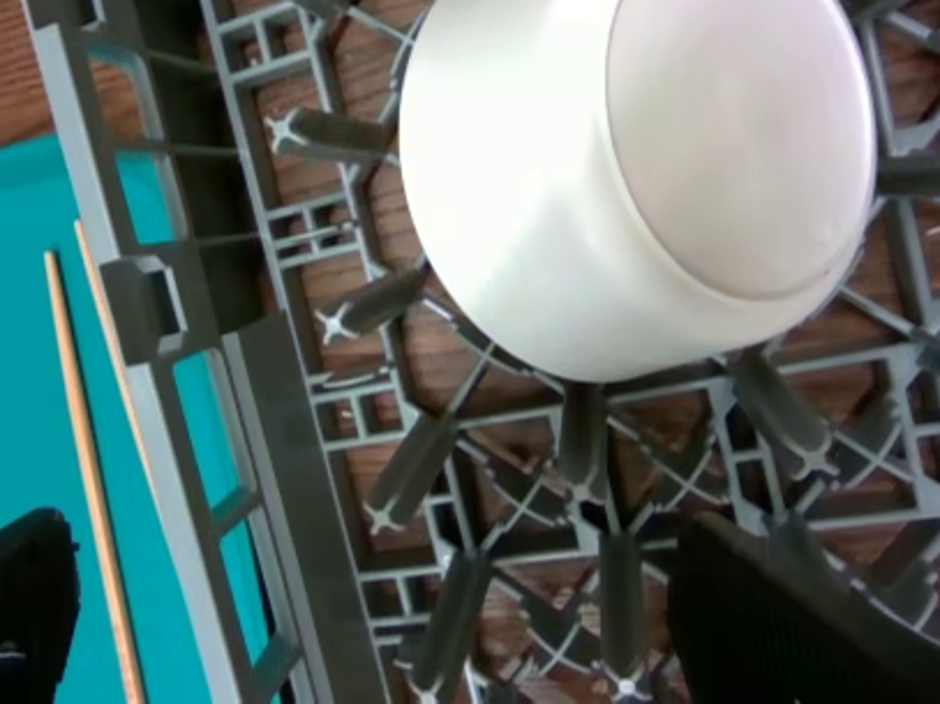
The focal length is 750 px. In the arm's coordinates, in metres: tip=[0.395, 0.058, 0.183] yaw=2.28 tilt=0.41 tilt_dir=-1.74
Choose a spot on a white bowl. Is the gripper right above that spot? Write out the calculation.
White bowl: at (633, 130)
Spot straight below the gripper: (508, 328)
Gap right in the image ≈ 0.033 m
Gap up in the image ≈ 0.060 m
Image right, in the arm's axes = (cos(yaw), sin(yaw)) = (cos(2.28), sin(2.28)) = (-0.651, 0.759)
Image up, in the arm's axes = (-sin(yaw), cos(yaw)) = (-0.759, -0.651)
Move = gap right × image right + gap up × image up = 0.033 × (-0.651, 0.759) + 0.060 × (-0.759, -0.651) = (-0.067, -0.014) m
Target = tip + move = (0.395, 0.058) + (-0.067, -0.014) = (0.328, 0.044) m
Distance to move = √((-0.067)² + (-0.014)²) = 0.068 m
Lined up (within 0.02 m)? 0.068 ≥ 0.02, so no
